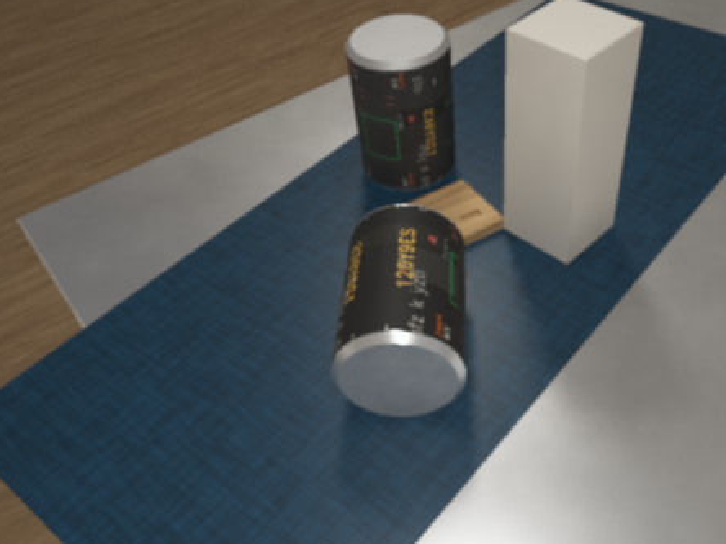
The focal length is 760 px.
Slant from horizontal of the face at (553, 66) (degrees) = 90
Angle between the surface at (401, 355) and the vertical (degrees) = 0
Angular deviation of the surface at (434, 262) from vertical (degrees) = 57
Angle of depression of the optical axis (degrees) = 44
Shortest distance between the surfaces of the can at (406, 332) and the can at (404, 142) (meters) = 0.097
